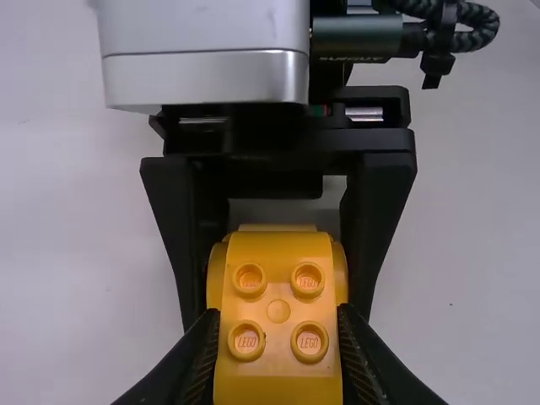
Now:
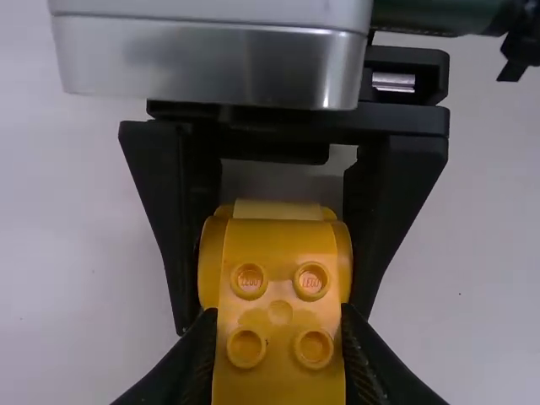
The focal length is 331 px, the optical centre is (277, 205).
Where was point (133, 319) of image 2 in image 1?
[150, 328]
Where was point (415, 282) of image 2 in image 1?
[412, 293]
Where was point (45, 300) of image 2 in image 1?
[76, 313]
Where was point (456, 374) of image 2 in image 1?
[459, 380]
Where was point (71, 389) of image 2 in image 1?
[92, 391]
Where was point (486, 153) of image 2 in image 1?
[473, 178]
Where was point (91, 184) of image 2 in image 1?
[121, 217]
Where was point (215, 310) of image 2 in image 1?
on the gripper
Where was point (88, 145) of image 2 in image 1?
[120, 187]
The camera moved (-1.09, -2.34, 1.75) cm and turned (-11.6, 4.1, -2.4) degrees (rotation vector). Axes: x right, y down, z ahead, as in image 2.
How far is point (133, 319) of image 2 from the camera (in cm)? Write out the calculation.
Match in image 1: (150, 328)
Lens distortion: small
Without the rotation = (150, 328) rotated by (11.6, -4.1, 2.4) degrees = (126, 253)
Shift in y = 253 − 319 = -66 px
Pixels from centre = 253 − 205 = 48 px
Depth = (focal length × move down − pixels from centre × move ahead) / shift = (331 × (-2.34) − 48 × 1.75) / (-66) = (-774.54 − 84) / (-66) = -858.54 / (-66) = 13.0 cm
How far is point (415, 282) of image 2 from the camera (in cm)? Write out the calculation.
Match in image 1: (412, 293)
Lens distortion: small
Without the rotation = (412, 293) rotated by (11.6, -4.1, 2.4) degrees = (379, 227)
Shift in y = 227 − 282 = -55 px
Pixels from centre = 227 − 205 = 22 px
Depth = (focal length × move down − pixels from centre × move ahead) / shift = (331 × (-2.34) − 22 × 1.75) / (-55) = (-774.54 − 38.5) / (-55) = -813.04 / (-55) = 14.8 cm
